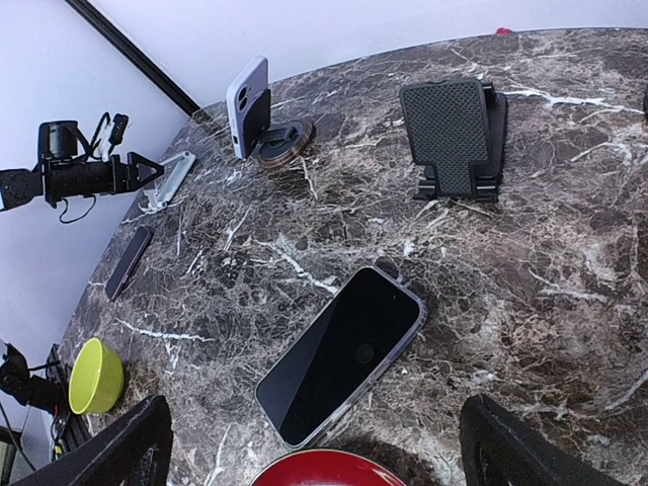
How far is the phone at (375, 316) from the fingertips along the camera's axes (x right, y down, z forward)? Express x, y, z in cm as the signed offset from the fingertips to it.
(4.4, 0.2, 15.7)

